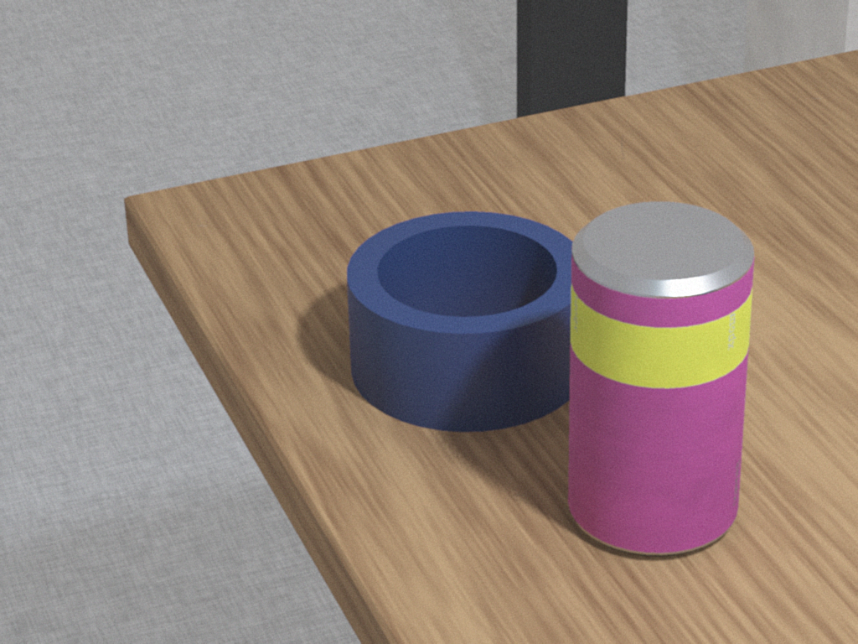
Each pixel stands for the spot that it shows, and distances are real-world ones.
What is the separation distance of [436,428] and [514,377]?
40mm

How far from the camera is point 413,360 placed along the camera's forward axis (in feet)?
2.988

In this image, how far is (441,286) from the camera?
0.987 metres

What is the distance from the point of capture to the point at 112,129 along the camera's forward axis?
8.825 feet

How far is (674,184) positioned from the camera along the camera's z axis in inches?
43.41

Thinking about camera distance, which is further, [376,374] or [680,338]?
[376,374]

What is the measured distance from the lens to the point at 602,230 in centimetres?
81.7

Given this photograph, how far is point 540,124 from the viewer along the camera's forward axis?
1.161 m

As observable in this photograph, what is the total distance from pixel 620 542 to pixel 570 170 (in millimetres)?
315

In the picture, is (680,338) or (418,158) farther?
(418,158)

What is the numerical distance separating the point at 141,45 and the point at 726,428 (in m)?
2.161

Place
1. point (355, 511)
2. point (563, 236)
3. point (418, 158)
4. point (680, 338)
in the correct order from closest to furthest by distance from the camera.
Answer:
point (680, 338)
point (355, 511)
point (563, 236)
point (418, 158)

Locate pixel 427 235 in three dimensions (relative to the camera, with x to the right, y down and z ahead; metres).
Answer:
(-0.001, -0.038, 0.971)

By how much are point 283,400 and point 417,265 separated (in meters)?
0.086

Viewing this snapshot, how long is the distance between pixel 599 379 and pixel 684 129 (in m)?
0.366

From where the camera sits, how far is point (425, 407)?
920 millimetres

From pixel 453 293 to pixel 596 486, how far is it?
0.578ft

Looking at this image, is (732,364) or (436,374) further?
(436,374)

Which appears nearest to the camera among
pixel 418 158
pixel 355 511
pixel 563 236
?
pixel 355 511

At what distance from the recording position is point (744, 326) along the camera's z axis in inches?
31.91

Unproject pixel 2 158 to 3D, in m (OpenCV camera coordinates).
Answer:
(-0.502, -0.192, 2.630)

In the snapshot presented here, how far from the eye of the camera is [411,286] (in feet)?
3.212

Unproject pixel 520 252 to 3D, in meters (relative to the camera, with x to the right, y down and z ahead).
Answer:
(0.040, -0.030, 0.971)
